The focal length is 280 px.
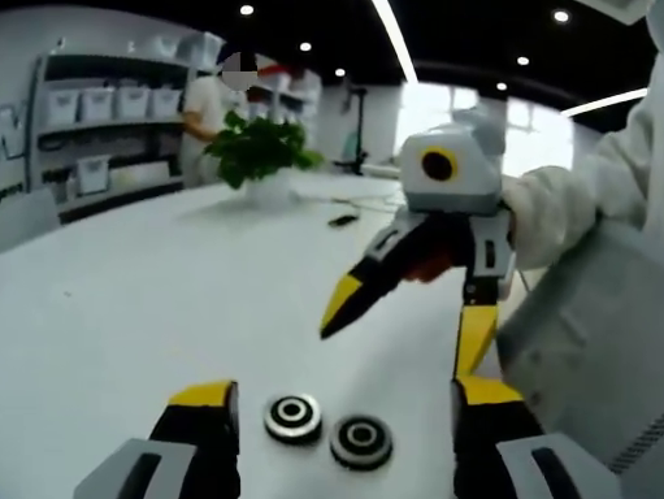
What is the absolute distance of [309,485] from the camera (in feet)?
0.430

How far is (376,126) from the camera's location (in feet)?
15.157

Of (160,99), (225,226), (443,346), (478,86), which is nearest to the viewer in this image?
(443,346)

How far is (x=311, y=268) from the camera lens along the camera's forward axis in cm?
44.5

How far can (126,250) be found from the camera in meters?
0.466

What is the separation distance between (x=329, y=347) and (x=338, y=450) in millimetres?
128

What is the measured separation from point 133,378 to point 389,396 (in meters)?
0.237

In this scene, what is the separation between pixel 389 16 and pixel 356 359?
3226 millimetres

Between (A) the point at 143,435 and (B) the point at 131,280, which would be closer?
(A) the point at 143,435

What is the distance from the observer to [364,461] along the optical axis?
13.7cm

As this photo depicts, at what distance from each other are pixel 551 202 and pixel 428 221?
0.155 meters

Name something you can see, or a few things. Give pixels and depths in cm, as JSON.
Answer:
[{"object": "shelves", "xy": [135, 122], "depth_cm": 155.5}]

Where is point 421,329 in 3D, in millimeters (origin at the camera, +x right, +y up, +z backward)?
(104, -93, -302)

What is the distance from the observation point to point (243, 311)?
1.043 ft

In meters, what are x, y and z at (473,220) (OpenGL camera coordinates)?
(0.105, 0.022, -0.186)

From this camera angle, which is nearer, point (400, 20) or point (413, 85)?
point (400, 20)

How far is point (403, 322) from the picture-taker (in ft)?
1.031

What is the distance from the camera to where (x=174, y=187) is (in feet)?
7.758
